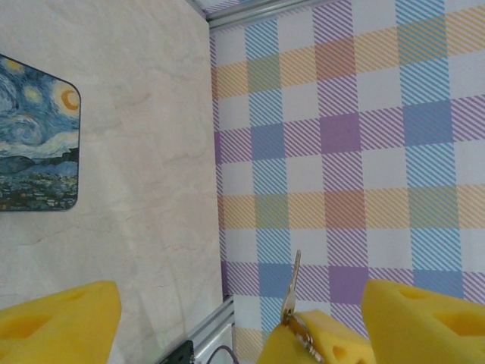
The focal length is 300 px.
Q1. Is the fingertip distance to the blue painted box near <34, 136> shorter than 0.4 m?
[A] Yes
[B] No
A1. A

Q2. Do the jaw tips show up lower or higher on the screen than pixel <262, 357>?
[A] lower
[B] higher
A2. B

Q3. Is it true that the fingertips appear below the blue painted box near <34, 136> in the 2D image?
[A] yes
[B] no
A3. A

